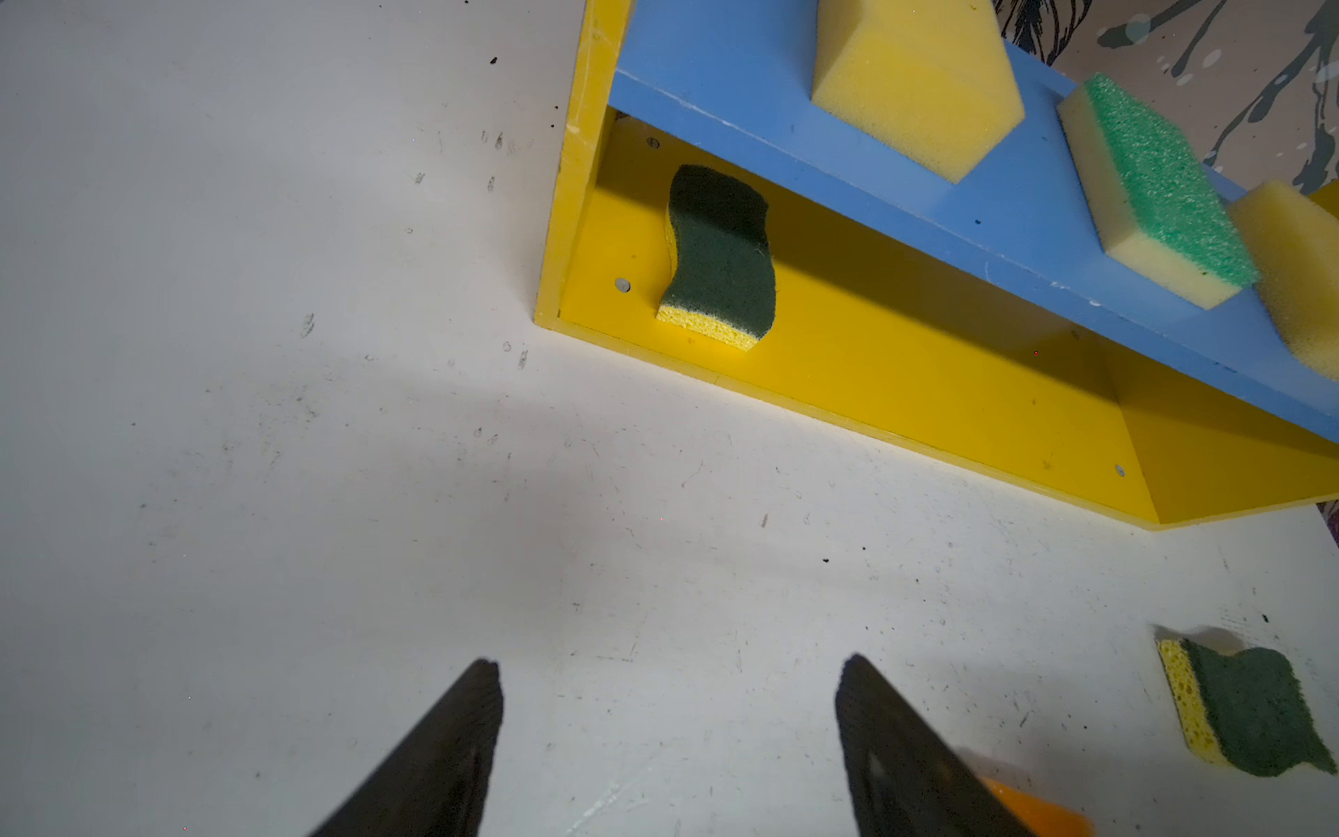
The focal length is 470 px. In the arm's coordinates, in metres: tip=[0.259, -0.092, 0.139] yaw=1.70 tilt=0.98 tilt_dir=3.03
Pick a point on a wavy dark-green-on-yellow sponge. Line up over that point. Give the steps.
Wavy dark-green-on-yellow sponge: pixel (718, 300)
Spot straight below the gripper: (556, 675)
Error right in the picture: about 0.067 m
Error up in the picture: about 0.178 m
Picture right, in the arm's axes = (cos(yaw), sin(yaw)) = (cos(1.70), sin(1.70)) = (-0.129, 0.992)
Picture up, in the arm's axes = (-sin(yaw), cos(yaw)) = (-0.992, -0.129)
Move = error right * picture right + error up * picture up = 0.067 * (-0.129, 0.992) + 0.178 * (-0.992, -0.129) = (-0.185, 0.044) m
Target = tip + move = (0.259, -0.092) + (-0.185, 0.044) = (0.074, -0.048) m
Distance to move = sqrt((-0.185)^2 + 0.044^2) = 0.190 m
Lined up to begin with (within 0.02 m)? 0.190 >= 0.02, so no
